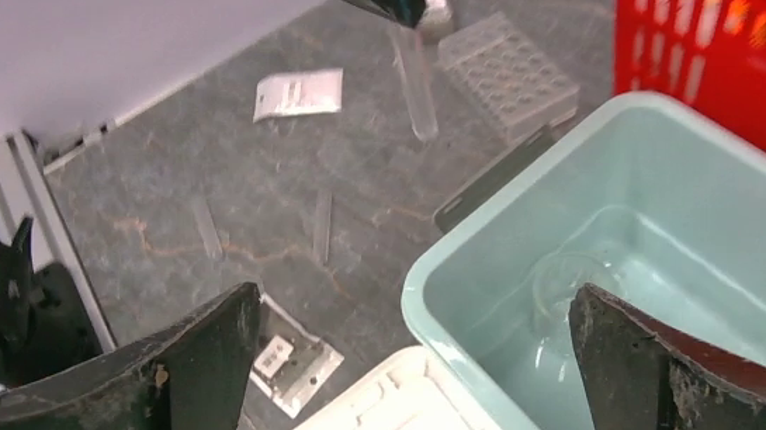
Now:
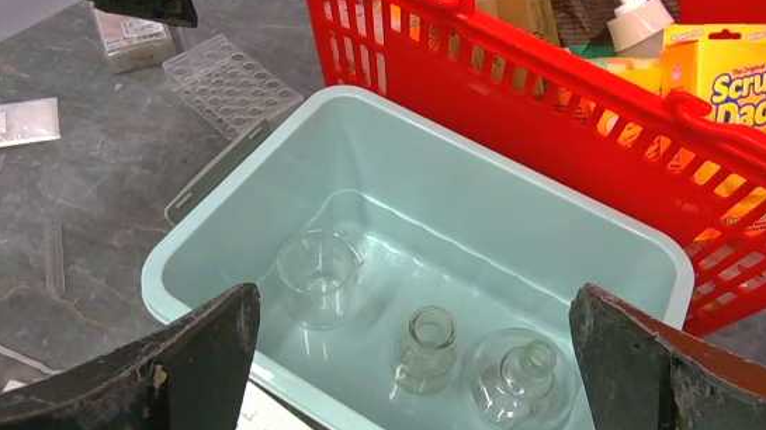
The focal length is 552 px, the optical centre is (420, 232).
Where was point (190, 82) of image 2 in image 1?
[462, 62]
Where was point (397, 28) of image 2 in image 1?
[732, 28]
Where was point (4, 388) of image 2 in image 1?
[271, 340]
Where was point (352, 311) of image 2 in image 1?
hidden
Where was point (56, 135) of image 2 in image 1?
[338, 107]
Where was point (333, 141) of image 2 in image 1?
[619, 154]
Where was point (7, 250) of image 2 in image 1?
[287, 212]
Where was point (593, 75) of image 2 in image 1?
out of view
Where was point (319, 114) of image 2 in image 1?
[611, 125]
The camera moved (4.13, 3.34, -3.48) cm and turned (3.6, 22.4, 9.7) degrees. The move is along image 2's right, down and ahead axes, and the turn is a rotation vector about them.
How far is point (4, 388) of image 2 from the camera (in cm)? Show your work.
Match in image 1: (271, 340)
Lens distortion: small
Without the rotation = (271, 340) rotated by (-3.6, -22.4, -9.7) degrees = (23, 454)
Parallax in y = 454 - 388 = 66 px
Pixels from centre = 454 - 232 = 222 px
Depth = (focal length * move down - pixels from centre * move ahead) / parallax = (552 * 3.34 - 222 * (-3.48)) / 66 = (1843.68 - (-772.56)) / 66 = 2616.24 / 66 = 39.6 cm
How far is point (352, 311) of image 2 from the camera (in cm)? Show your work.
Match in image 1: hidden, so can't triangulate
Depth ≈ 46.3 cm
